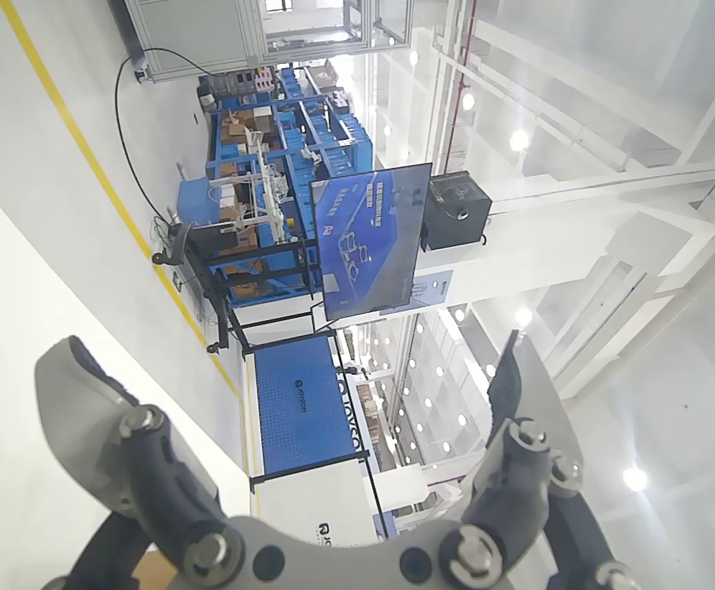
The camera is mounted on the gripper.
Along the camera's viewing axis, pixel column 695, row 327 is 4.03 meters out.
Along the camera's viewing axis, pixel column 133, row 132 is 2.23 meters out.
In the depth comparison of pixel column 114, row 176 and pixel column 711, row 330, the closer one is pixel column 114, row 176.
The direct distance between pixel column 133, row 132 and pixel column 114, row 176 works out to 0.59 meters.
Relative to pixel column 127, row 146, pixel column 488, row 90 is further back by 2.71 meters.
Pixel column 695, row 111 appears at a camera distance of 3.47 meters.
